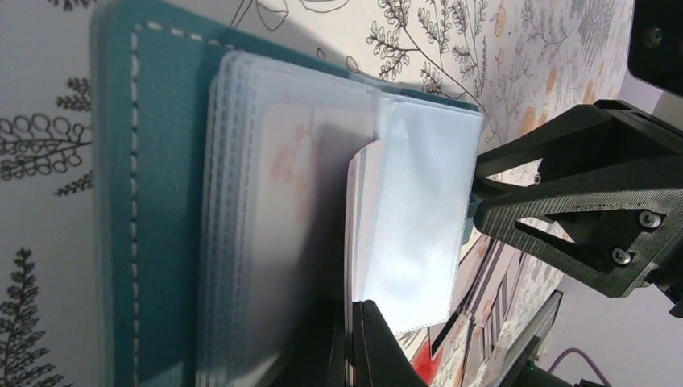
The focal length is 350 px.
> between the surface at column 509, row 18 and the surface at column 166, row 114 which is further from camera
Looks like the surface at column 509, row 18.
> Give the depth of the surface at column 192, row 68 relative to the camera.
Around 0.068 metres.
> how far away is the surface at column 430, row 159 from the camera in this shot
I'd estimate 0.131 metres.
